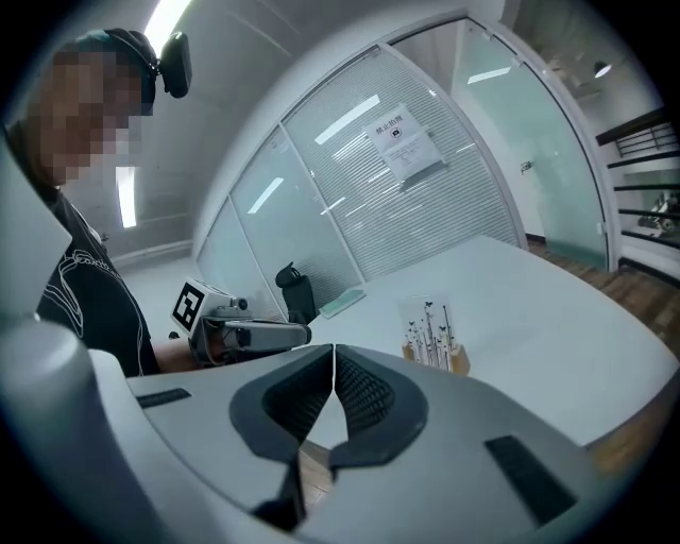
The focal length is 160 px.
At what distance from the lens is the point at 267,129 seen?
1.21 meters

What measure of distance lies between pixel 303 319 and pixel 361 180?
110.3cm

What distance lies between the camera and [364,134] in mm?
905

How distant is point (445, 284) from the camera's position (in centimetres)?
50.3

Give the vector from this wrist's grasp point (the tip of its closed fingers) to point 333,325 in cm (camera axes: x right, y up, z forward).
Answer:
(-1.7, -20.1, 59.5)

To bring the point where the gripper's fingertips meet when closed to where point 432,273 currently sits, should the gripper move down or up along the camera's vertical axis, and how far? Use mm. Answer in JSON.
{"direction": "up", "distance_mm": 35}

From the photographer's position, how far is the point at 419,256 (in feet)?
3.23

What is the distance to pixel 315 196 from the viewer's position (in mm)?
1210

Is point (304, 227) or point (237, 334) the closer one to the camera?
point (237, 334)

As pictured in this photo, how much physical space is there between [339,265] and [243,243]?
1.32 m

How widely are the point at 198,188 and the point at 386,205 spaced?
10.143 feet

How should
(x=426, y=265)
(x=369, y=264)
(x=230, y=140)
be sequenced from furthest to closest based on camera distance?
(x=230, y=140) → (x=369, y=264) → (x=426, y=265)

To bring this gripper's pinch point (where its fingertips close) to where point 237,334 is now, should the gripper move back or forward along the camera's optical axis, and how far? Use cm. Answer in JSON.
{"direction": "forward", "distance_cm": 5.6}

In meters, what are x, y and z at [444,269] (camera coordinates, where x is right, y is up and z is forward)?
(0.461, 0.001, 0.621)

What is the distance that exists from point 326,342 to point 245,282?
1.89 m

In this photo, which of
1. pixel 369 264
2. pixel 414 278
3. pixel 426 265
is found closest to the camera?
pixel 414 278

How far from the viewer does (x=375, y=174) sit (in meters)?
0.96

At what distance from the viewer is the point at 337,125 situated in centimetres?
95.8

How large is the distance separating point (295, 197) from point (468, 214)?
4.225ft

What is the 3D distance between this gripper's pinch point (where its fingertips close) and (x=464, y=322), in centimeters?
35.3

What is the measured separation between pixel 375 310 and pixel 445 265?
39.1cm

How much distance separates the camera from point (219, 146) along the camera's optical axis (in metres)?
1.58

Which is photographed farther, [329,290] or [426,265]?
[329,290]

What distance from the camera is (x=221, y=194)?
1789mm

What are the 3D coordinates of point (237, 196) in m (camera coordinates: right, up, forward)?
(-1.221, 0.892, 1.655)

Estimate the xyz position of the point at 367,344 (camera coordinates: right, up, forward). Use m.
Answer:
(0.084, -0.219, 0.438)
